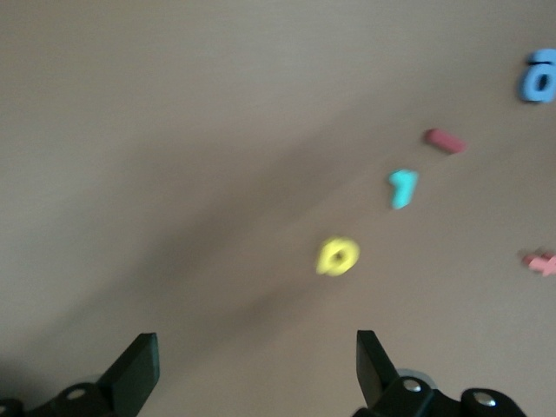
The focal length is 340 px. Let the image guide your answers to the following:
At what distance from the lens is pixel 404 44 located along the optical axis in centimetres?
22.2

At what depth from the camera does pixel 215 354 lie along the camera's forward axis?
0.275 metres

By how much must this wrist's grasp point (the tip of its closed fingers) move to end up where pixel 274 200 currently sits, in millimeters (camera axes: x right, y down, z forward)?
(6, -71, 78)

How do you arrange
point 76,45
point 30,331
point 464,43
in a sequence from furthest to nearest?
point 30,331, point 464,43, point 76,45

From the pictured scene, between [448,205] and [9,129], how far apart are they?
0.307 meters

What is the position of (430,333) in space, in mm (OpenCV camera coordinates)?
(132, 107, 296)

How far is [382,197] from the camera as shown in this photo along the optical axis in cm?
25.2

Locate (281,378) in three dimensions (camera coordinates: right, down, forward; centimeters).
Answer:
(0.0, 14.4, 29.0)

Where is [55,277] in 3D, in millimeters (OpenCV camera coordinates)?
(-162, 47, 239)

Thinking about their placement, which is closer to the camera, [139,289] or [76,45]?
[76,45]

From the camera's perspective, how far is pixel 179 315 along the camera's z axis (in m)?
0.260

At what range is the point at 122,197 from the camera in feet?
0.750

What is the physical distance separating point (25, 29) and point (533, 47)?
32.6cm

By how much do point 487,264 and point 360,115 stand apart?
6.74 inches

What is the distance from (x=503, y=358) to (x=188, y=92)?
1.179 feet

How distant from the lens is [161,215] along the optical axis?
0.772ft

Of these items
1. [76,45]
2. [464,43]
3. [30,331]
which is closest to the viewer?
[76,45]

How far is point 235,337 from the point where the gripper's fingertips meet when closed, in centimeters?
11.8

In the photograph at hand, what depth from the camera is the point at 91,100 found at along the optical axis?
209 mm

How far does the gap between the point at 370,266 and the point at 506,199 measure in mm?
121

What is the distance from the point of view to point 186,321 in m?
0.263

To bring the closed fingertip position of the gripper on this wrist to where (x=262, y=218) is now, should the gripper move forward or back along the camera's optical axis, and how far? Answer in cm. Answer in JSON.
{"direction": "forward", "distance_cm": 8.1}

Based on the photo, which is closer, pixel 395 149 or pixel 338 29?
pixel 338 29

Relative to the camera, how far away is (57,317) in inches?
9.78

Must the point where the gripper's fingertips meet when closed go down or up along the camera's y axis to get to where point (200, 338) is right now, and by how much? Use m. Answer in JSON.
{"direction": "down", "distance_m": 0.039}

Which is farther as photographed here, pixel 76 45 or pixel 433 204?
pixel 433 204

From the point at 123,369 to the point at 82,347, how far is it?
7.00 inches
